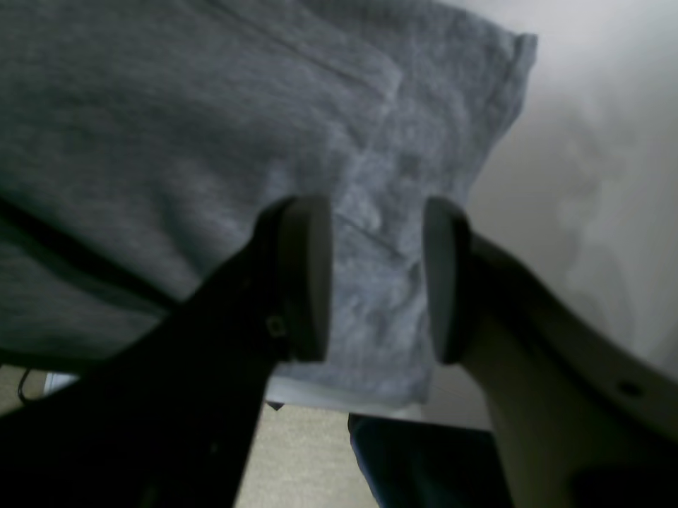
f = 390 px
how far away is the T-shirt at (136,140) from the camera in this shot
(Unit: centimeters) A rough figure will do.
17 cm
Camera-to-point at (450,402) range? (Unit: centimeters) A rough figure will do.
25 cm
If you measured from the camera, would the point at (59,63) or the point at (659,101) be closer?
The point at (59,63)
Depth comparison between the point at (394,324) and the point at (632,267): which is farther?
The point at (632,267)
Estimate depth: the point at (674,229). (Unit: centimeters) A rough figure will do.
27 cm
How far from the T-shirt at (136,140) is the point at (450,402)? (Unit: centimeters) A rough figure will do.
23 cm
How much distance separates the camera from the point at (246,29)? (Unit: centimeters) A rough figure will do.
17 cm
